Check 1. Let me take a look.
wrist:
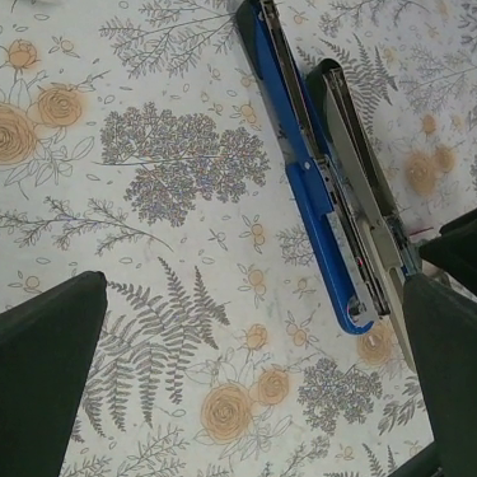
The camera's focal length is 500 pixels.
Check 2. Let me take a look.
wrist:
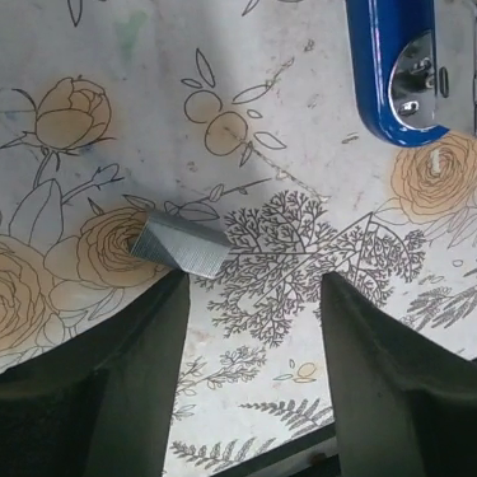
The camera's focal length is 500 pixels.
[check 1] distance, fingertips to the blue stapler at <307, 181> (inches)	10.1
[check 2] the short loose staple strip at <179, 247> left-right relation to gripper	left
